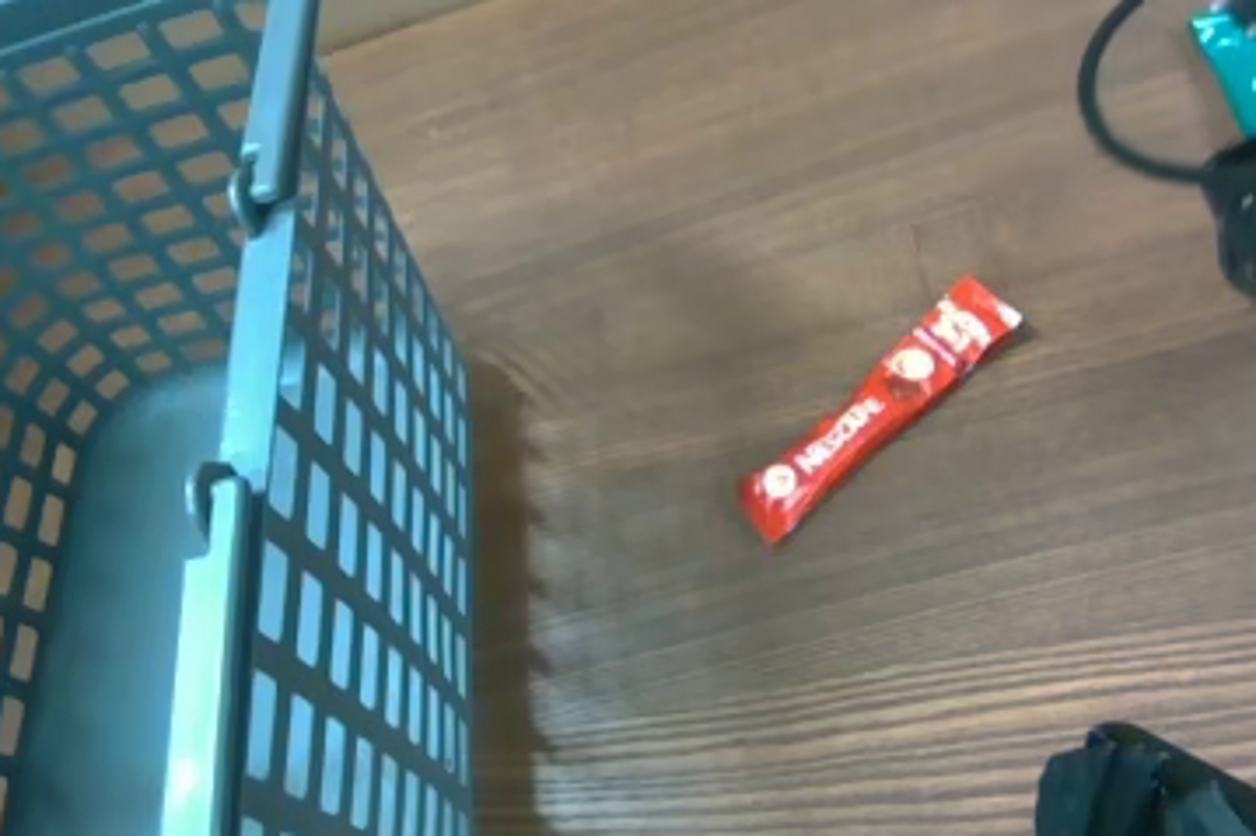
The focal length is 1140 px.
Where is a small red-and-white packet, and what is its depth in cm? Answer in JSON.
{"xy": [967, 323], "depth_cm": 52.2}
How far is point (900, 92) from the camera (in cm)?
61.7
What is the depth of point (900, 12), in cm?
64.6
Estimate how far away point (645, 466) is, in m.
0.56
